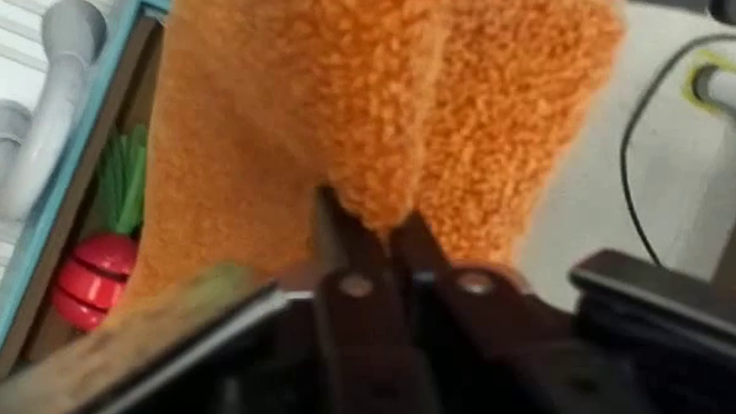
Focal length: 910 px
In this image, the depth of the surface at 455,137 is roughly 169 millimetres.
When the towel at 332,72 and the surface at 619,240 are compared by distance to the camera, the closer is the towel at 332,72.
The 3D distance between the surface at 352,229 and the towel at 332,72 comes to 28 millimetres.
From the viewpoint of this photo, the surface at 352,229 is 152 millimetres away.
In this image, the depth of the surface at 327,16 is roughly 156 millimetres.
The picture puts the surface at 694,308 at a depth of 124 millimetres.
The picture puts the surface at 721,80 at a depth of 1438 millimetres.
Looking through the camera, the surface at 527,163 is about 173 millimetres away.
